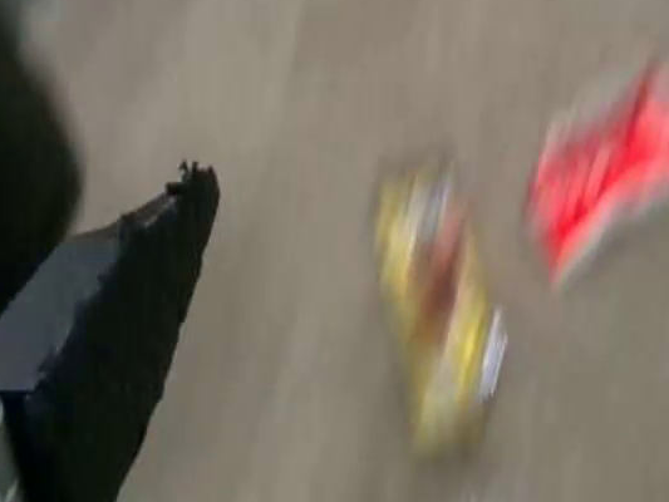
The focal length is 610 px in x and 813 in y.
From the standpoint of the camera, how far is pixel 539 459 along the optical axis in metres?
0.392

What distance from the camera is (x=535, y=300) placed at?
43.5 centimetres

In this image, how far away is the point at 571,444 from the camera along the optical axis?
38.9cm

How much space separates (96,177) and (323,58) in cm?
23.5

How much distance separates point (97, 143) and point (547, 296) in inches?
17.83

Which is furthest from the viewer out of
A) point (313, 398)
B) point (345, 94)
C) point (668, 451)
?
point (345, 94)

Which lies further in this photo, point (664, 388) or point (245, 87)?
point (245, 87)

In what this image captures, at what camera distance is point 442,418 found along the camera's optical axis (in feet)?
1.383

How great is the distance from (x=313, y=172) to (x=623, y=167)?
261mm

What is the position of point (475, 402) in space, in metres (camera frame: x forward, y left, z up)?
(0.420, -0.098, -0.078)

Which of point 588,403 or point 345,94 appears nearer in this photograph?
point 588,403

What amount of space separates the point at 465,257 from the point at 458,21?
0.201 m

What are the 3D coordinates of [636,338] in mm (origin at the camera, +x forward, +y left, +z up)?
(402, -210, -46)

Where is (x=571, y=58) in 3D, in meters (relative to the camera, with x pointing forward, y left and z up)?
(0.513, -0.212, 0.129)

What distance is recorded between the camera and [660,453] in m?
0.370

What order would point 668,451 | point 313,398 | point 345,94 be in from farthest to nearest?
point 345,94, point 313,398, point 668,451

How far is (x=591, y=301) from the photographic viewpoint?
1.385 feet

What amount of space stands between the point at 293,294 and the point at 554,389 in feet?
0.687

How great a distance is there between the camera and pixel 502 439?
0.404m

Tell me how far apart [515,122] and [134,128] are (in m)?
0.374

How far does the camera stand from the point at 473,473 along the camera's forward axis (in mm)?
401

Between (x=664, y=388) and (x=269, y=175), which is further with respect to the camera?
(x=269, y=175)

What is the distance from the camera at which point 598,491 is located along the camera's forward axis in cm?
37.3
